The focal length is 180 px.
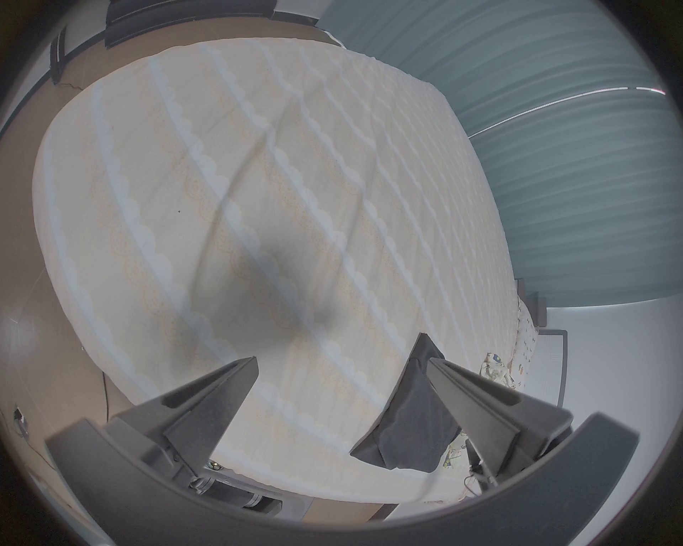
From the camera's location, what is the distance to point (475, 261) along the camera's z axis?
1.518 ft

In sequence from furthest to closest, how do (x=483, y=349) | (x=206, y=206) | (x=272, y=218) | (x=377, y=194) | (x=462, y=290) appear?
(x=483, y=349)
(x=462, y=290)
(x=377, y=194)
(x=272, y=218)
(x=206, y=206)

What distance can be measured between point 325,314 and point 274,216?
10.7cm

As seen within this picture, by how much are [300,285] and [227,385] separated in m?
0.12

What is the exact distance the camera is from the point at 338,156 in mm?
212

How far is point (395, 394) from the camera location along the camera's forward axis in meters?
0.23

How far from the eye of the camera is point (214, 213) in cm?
13.2

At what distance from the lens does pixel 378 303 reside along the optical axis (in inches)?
8.92

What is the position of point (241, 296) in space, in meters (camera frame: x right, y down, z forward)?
(-0.081, 0.020, 0.141)

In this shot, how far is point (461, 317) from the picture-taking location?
37.6 centimetres

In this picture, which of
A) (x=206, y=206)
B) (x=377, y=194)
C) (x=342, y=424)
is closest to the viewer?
(x=206, y=206)

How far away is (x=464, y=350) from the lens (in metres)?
0.38

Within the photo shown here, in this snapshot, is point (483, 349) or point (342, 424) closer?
point (342, 424)

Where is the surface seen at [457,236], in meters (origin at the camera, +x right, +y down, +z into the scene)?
(0.283, -0.088, 0.395)

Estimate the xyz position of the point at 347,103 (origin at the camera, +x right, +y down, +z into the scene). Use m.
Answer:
(0.012, -0.275, 0.234)

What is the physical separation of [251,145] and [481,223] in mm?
733

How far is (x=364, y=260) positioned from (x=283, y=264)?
0.10m

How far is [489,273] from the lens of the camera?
1.839 ft

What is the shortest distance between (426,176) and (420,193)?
0.226 ft

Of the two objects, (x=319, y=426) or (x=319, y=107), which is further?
(x=319, y=107)

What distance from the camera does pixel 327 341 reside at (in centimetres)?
18.2

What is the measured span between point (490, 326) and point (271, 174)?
2.517 ft

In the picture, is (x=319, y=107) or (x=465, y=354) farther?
(x=465, y=354)
